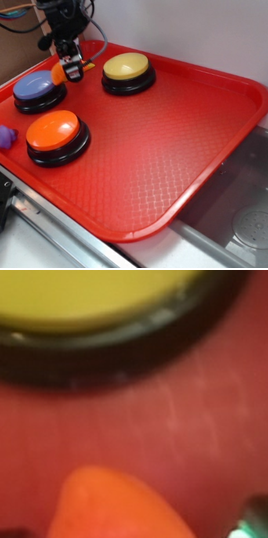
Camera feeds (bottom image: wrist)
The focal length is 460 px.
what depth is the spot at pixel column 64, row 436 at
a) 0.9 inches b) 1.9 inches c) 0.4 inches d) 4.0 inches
d

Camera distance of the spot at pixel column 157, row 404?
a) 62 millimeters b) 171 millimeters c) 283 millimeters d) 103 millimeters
d

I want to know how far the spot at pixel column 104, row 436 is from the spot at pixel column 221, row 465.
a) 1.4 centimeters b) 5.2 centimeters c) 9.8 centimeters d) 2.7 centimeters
d

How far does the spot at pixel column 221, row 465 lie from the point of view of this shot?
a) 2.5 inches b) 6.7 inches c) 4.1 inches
c

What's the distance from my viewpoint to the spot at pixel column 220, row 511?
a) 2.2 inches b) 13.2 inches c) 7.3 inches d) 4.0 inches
d

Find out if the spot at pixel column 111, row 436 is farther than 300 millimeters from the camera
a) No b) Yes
a

